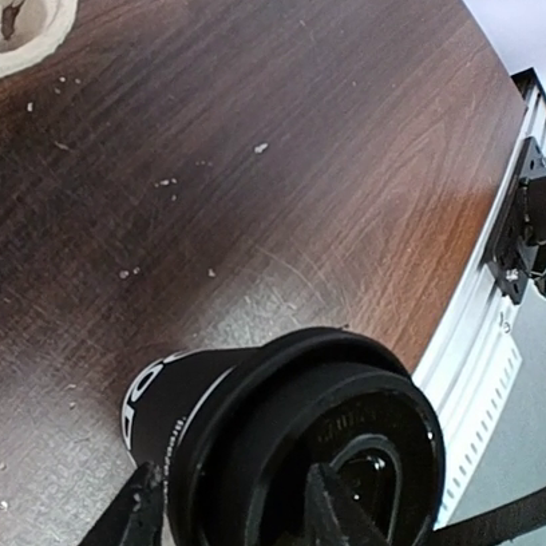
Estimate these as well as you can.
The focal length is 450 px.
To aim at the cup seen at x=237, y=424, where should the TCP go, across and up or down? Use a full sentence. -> Pointing the fingers straight at the cup seen at x=237, y=424 calls for a shift of 0 cm right and 1 cm up.
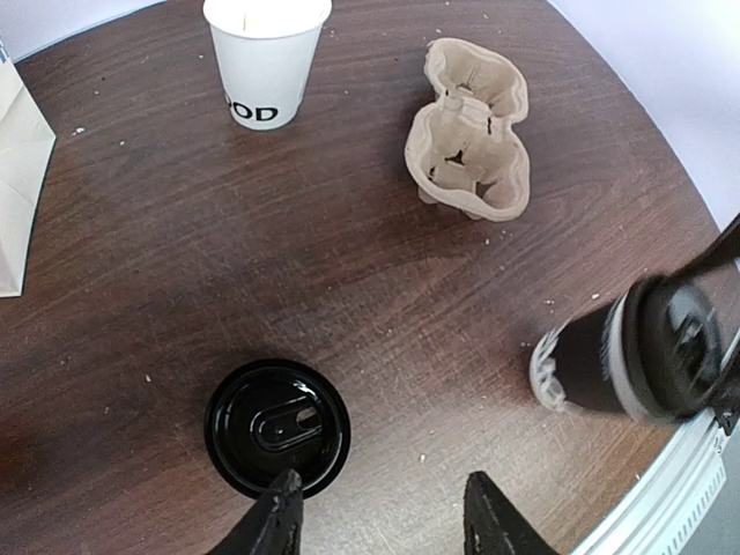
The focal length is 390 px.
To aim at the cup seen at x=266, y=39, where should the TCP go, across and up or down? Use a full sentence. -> Pointing the fingers straight at the cup seen at x=266, y=39 calls for a shift of 7 cm left and 14 cm up.
